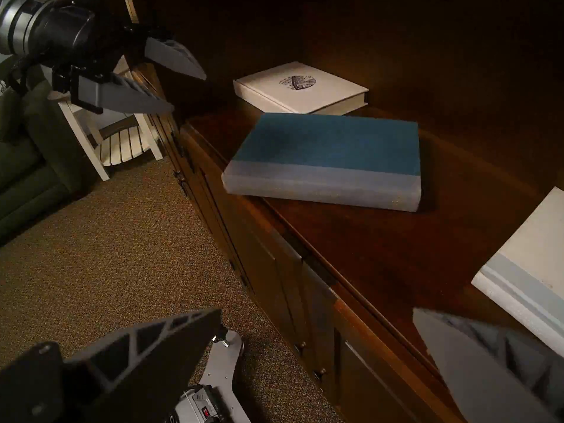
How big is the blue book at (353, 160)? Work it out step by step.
Physical span ≈ 23.8 cm
Endpoints: (238, 149), (420, 167)
Apparent span = √((420 - 238)² + (167 - 149)²) = 183 px
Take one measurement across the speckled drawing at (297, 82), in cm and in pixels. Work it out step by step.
Physical span ≈ 7.1 cm
Endpoints: (279, 82), (315, 82)
Apparent span = 315 - 279 = 36 px
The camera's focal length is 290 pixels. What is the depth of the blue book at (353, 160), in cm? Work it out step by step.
Distance from the camera = focal length · physical span / apparent span = 290 · 23.8 / 183 = 37.7 cm
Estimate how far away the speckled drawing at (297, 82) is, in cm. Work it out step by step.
Distance from the camera = focal length · physical span / apparent span = 290 · 7.1 / 36 = 57.2 cm
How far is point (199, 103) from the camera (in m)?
0.540
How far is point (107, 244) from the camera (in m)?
1.383
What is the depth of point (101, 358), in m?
0.064
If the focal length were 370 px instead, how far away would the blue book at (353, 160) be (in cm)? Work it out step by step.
Distance from the camera = focal length · physical span / apparent span = 370 · 23.8 / 183 = 48.1 cm
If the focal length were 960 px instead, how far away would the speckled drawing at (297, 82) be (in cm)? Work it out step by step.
Distance from the camera = focal length · physical span / apparent span = 960 · 7.1 / 36 = 189.3 cm
